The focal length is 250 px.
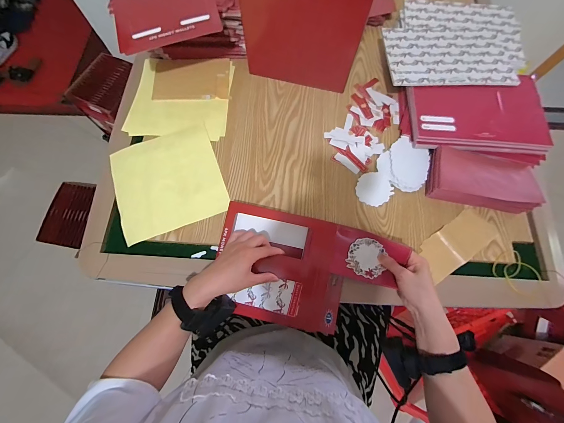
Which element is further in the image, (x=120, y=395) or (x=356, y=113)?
(x=356, y=113)

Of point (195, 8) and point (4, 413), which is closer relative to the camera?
point (195, 8)

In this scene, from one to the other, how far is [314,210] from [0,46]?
1.69 m

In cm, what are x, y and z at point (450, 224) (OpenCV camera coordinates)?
(31.7, 2.4, 47.2)

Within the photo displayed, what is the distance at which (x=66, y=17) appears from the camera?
1239mm

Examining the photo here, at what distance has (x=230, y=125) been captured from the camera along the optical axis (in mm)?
537

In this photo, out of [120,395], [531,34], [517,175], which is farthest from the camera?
[531,34]

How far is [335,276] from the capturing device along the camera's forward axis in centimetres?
42.7

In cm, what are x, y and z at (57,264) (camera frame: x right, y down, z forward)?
(-88.2, 20.8, 98.4)

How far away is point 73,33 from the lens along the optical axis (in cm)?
124.9

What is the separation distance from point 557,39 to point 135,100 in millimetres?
1355

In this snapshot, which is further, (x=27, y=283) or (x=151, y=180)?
(x=27, y=283)

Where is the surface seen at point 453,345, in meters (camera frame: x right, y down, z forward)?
(0.236, 0.185, 0.345)

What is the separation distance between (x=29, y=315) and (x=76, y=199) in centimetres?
54.4

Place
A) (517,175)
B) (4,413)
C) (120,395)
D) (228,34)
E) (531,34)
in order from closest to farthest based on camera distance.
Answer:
(120,395) → (517,175) → (228,34) → (4,413) → (531,34)

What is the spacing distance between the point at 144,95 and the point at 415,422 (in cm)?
75.0

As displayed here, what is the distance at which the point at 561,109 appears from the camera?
4.626 feet

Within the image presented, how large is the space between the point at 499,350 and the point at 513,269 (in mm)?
277

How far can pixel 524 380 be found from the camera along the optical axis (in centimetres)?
50.8

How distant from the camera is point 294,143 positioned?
530 mm

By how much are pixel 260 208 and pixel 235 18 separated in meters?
0.41

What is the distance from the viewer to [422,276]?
0.38 metres

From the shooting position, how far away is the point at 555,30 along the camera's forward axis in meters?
0.84
